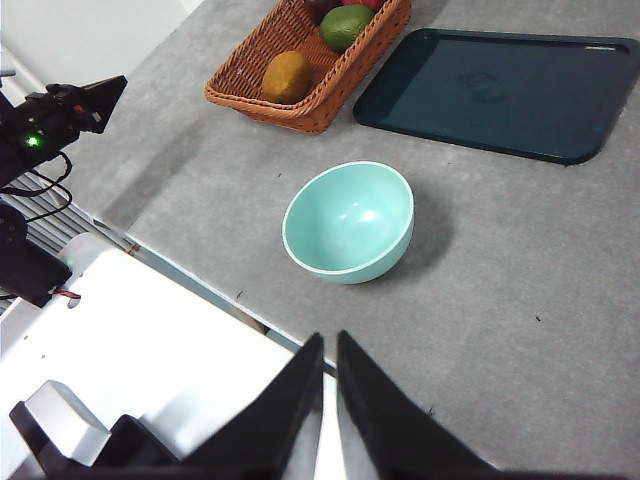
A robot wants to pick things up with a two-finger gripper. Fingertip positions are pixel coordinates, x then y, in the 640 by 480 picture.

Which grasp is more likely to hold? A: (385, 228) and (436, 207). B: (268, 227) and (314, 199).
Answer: A

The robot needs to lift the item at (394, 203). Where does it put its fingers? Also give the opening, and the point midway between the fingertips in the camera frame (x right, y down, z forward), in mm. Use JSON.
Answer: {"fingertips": [[371, 209], [420, 183]], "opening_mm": 53, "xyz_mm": [66, -41, 436]}

